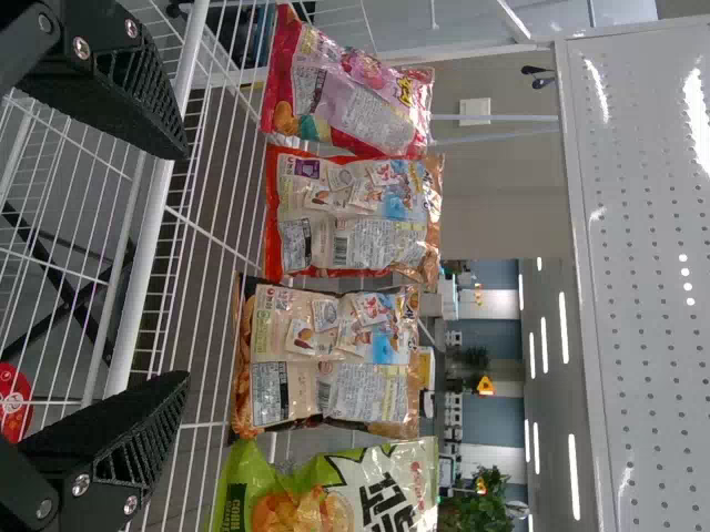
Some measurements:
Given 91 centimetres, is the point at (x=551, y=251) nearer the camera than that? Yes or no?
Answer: no
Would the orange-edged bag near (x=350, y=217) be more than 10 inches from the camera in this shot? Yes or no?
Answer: yes
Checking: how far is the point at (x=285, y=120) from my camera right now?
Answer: 49.8 centimetres
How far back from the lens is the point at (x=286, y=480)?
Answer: 41.8 centimetres
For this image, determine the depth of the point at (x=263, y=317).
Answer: 43.9 centimetres
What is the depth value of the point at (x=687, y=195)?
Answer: 48.1 centimetres
